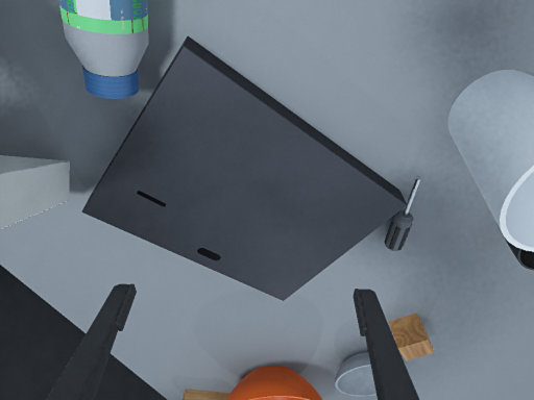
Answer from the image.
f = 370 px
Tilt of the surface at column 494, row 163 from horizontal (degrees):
82
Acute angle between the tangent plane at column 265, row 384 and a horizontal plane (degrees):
65
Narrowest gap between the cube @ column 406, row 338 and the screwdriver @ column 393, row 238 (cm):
13.3
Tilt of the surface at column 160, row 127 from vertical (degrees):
90
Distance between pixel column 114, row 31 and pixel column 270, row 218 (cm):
17.1
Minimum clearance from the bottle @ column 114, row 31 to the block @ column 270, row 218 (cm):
0.8
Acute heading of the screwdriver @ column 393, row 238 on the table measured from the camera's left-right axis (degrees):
87
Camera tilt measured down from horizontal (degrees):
50
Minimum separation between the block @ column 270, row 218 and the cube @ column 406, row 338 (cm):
15.0
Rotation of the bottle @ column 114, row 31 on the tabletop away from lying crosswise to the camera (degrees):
80
